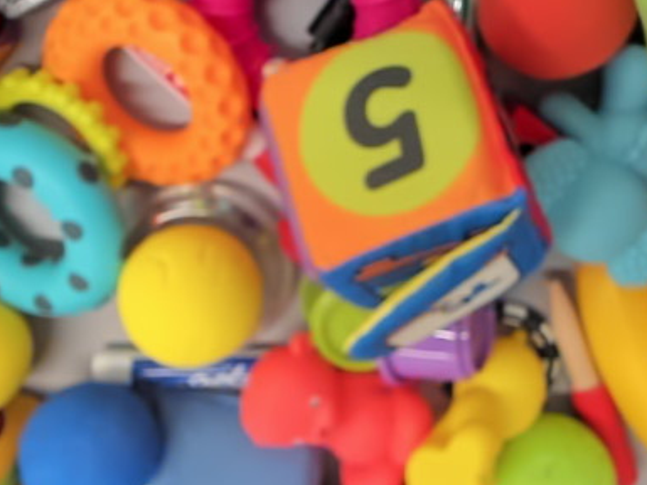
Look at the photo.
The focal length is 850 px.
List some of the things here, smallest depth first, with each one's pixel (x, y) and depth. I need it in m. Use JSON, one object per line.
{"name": "orange number cube", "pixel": [391, 152], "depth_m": 0.276}
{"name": "yellow ball", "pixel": [191, 295], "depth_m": 0.345}

